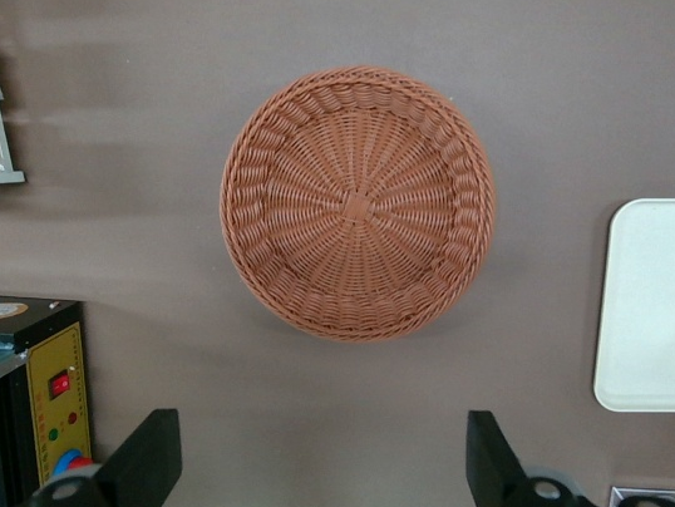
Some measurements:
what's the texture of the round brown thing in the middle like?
woven, with strands fanning out from the center
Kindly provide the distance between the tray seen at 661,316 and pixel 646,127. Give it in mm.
They're about 226 millimeters apart.
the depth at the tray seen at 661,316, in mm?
Depth: 563 millimeters.
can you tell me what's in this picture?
a round brown wicker basket sits on a grey-brown surface, with a white tray partly in view on the right, a black and yellow machine at the lower left, and black gripper fingers at the bottom.
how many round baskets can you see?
there's one round basket.
